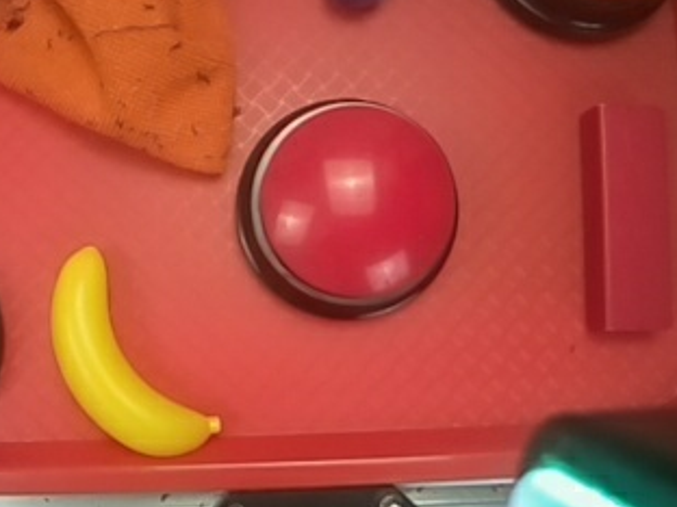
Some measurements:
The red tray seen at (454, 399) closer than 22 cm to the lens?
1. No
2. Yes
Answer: 1
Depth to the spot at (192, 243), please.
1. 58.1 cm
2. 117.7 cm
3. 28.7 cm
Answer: 3
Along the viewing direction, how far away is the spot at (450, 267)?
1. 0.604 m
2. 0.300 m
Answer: 2
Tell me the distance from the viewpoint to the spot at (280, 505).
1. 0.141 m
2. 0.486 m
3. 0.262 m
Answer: 3
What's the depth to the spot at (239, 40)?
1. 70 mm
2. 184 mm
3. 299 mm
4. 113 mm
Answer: 3
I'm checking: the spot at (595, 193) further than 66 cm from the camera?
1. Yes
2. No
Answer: 2
